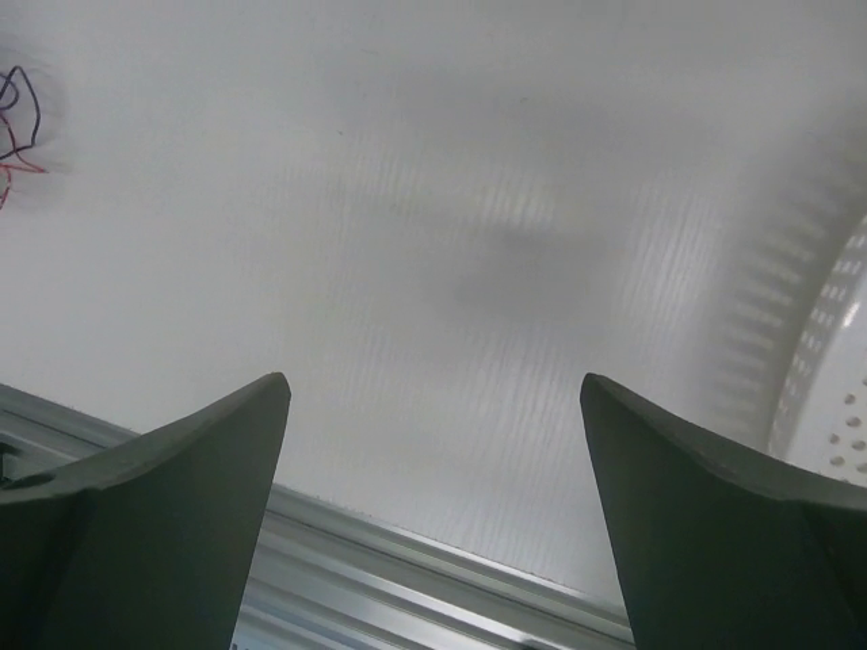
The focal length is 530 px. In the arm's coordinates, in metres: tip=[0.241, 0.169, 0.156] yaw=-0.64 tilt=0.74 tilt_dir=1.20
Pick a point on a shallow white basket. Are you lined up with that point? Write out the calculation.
Shallow white basket: pixel (820, 420)
Spot straight below the gripper: (496, 318)
Error right in the picture ≈ 0.159 m
Error up in the picture ≈ -0.045 m
Picture right, in the arm's axes = (cos(yaw), sin(yaw)) = (cos(-0.64), sin(-0.64)) = (0.802, -0.597)
Picture up, in the arm's axes = (-sin(yaw), cos(yaw)) = (0.597, 0.802)
Move = error right · picture right + error up · picture up = 0.159 · (0.802, -0.597) + (-0.045) · (0.597, 0.802) = (0.101, -0.131) m
Goal = tip + move = (0.241, 0.169) + (0.101, -0.131) = (0.342, 0.038) m
Length of the move = √(0.101² + (-0.131)²) = 0.165 m
Lined up (within 0.02 m)? 0.165 ≥ 0.02, so no
